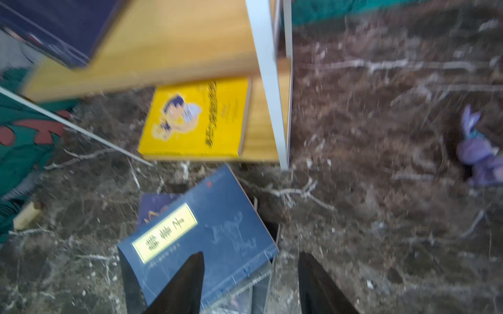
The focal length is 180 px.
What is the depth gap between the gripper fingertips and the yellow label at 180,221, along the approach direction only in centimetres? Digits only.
12.6
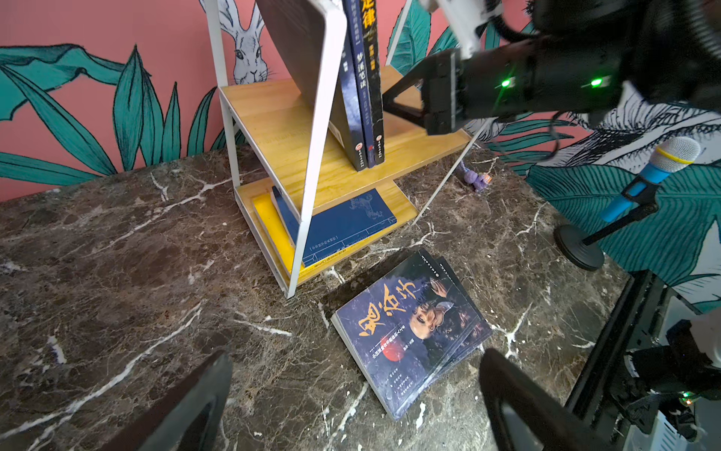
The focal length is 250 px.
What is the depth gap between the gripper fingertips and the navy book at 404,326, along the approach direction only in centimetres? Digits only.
21.5
